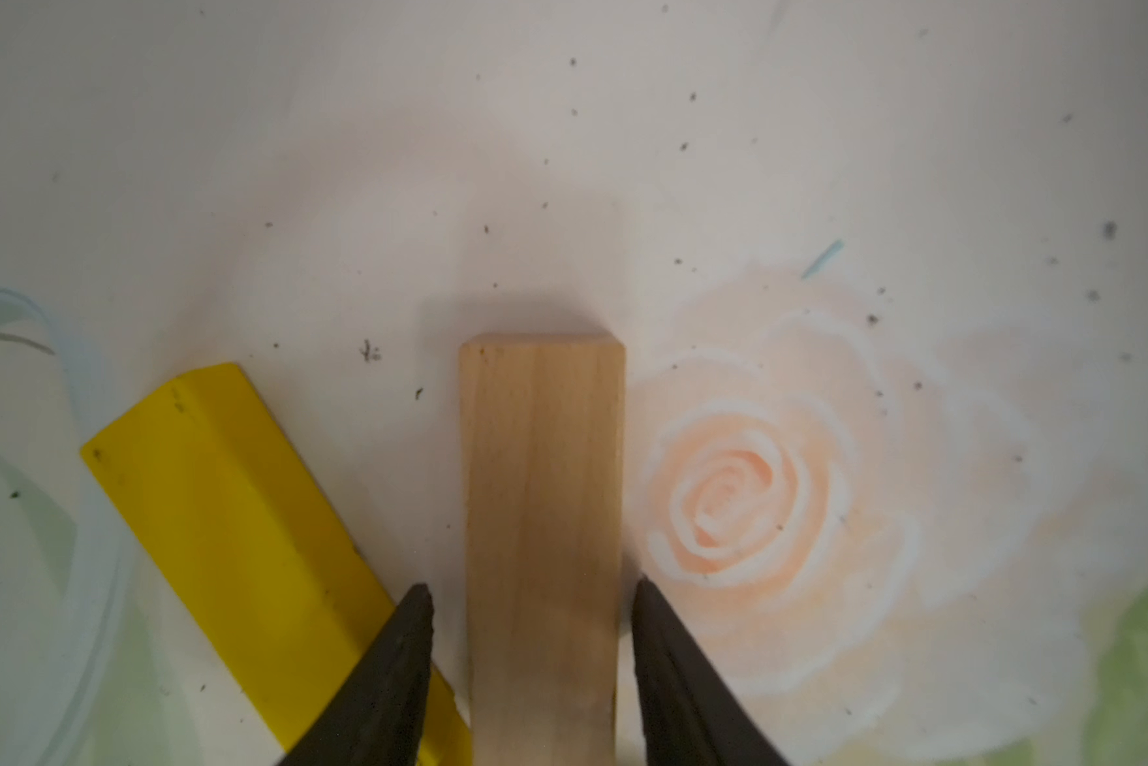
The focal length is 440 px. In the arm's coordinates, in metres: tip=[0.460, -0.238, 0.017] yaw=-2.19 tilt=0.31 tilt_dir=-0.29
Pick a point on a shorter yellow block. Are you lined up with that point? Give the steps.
Shorter yellow block: pixel (195, 465)
Going straight down, the gripper lands at: (537, 610)
Gap right in the image ~ -0.068 m
Gap up in the image ~ 0.031 m
Image right, in the arm's axes = (cos(yaw), sin(yaw)) = (cos(-2.19), sin(-2.19)) = (-0.580, -0.814)
Image up, in the arm's axes = (-sin(yaw), cos(yaw)) = (0.814, -0.580)
Move = gap right * image right + gap up * image up = -0.068 * (-0.580, -0.814) + 0.031 * (0.814, -0.580) = (0.065, 0.037) m
Target = tip + move = (0.460, -0.238) + (0.065, 0.037) = (0.525, -0.201) m
Length of the move = sqrt(0.065**2 + 0.037**2) = 0.075 m
Lined up (within 0.02 m)? 0.075 >= 0.02, so no
